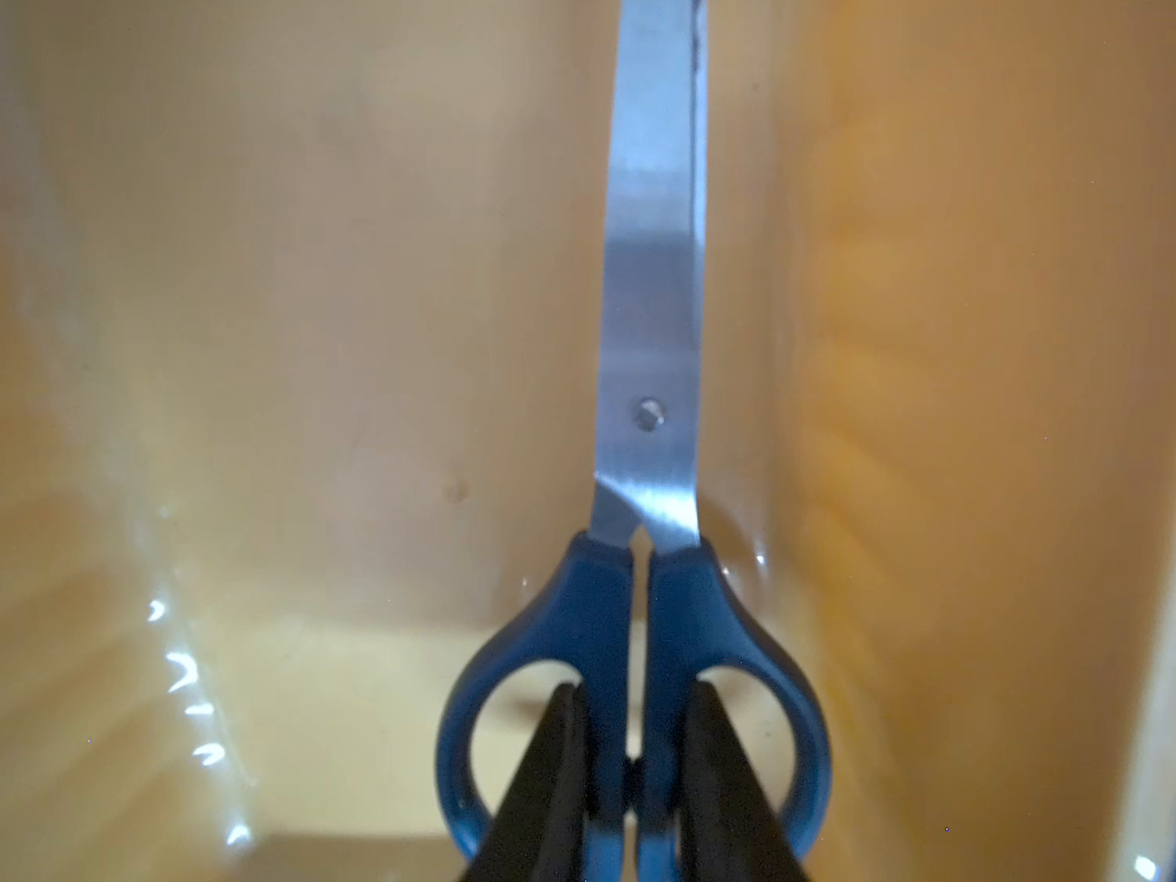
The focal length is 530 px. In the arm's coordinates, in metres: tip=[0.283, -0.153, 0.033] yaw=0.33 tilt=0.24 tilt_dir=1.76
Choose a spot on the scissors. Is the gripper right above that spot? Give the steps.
Scissors: at (570, 625)
Going straight down, the gripper lands at: (635, 707)
Gap right in the image ≈ -0.011 m
Gap up in the image ≈ 0.021 m
Image right, in the arm's axes = (cos(yaw), sin(yaw)) = (cos(0.33), sin(0.33)) = (0.946, 0.324)
Image up, in the arm's axes = (-sin(yaw), cos(yaw)) = (-0.324, 0.946)
Move = gap right × image right + gap up × image up = -0.011 × (0.946, 0.324) + 0.021 × (-0.324, 0.946) = (-0.017, 0.016) m
Goal = tip + move = (0.283, -0.153) + (-0.017, 0.016) = (0.266, -0.137) m
Length of the move = √((-0.017)² + 0.016²) = 0.023 m
Lined up (within 0.02 m)? 0.023 ≥ 0.02, so no
